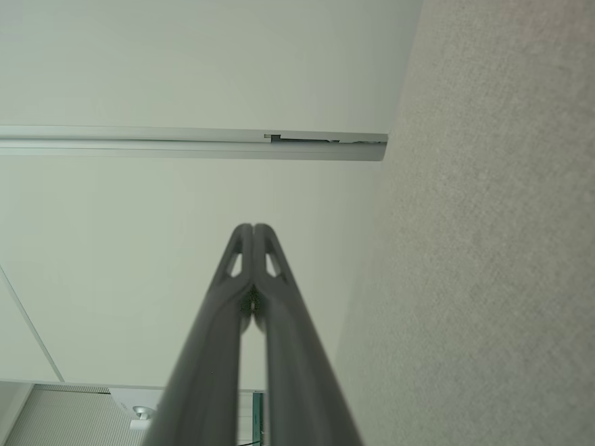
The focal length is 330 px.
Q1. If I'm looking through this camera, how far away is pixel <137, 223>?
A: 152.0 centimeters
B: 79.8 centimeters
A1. B

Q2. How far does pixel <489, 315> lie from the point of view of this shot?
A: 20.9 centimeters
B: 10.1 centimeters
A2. A

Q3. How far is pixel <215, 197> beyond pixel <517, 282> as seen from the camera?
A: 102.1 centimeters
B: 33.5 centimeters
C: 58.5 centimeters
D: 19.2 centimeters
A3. C

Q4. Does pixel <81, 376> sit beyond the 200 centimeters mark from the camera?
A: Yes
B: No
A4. B

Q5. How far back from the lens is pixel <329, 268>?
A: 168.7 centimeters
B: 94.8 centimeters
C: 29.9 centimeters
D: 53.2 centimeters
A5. B

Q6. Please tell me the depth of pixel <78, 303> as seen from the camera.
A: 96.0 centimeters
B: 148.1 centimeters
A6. A

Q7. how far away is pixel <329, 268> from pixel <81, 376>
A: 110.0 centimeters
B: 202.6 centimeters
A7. A

